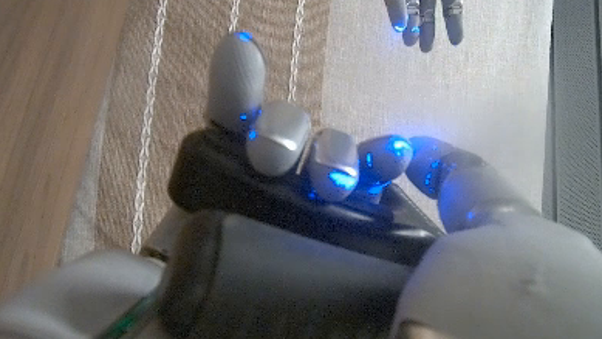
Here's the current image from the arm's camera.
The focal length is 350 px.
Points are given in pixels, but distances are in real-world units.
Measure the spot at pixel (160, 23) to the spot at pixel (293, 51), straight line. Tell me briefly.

Roughly 0.206 m in a straight line.

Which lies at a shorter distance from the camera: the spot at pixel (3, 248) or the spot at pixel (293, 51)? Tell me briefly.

Looks like the spot at pixel (3, 248).

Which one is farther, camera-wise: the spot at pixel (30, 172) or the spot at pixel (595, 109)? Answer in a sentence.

The spot at pixel (595, 109) is more distant.

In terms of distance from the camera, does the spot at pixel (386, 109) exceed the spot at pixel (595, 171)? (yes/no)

no

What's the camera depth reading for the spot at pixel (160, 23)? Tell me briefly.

Somewhere near 0.564 m.

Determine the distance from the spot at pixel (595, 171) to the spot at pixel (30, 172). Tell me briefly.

approx 1.584 m

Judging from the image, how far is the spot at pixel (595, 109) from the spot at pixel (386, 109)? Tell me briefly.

roughly 1.125 m

